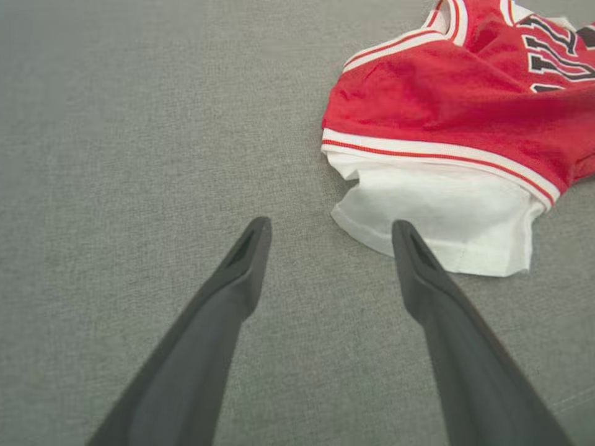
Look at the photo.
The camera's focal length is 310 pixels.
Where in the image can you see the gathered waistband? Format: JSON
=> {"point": null}
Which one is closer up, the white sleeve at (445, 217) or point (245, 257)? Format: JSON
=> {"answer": "point (245, 257)"}
